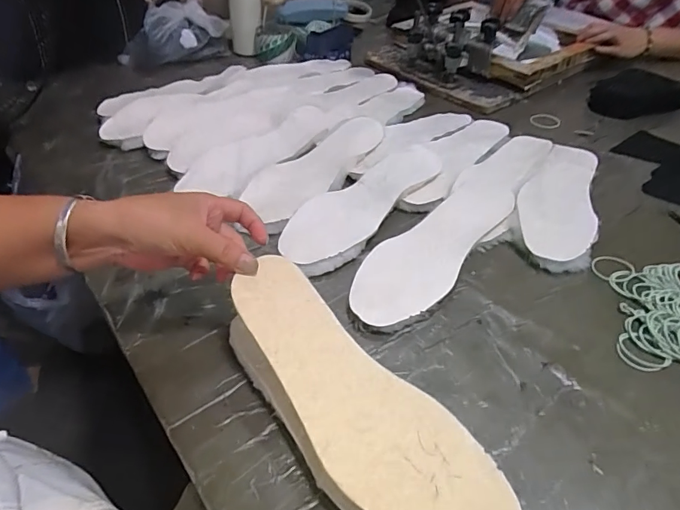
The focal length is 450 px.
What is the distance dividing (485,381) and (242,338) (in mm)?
214

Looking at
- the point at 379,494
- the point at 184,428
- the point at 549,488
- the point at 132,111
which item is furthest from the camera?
the point at 132,111

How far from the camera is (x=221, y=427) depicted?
13.92 inches

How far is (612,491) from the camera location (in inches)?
12.42

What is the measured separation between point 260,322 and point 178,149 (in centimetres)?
41.0

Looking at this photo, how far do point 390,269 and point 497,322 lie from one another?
0.117m

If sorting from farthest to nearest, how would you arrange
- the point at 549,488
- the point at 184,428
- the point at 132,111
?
the point at 132,111 → the point at 184,428 → the point at 549,488

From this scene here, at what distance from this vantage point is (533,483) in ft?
1.052

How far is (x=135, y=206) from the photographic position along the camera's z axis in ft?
1.137

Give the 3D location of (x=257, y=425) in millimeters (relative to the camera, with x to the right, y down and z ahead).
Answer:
(-65, 135, 355)

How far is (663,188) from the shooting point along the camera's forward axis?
60.0 cm

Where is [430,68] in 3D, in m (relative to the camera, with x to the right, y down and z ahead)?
(0.181, -0.374, 0.898)

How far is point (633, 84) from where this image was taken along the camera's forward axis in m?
0.768

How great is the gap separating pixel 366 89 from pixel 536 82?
1.010ft

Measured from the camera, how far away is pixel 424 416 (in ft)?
1.053

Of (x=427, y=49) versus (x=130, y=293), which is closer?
(x=130, y=293)

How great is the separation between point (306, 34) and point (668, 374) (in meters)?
0.892

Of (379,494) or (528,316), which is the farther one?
(528,316)

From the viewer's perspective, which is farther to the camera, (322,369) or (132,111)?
(132,111)

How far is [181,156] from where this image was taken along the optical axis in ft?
2.130

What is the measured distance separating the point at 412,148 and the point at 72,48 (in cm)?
76.5

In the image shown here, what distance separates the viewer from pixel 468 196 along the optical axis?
0.548 m

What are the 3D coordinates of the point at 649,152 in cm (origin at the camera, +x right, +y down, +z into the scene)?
(46.8, -15.5, 67.6)
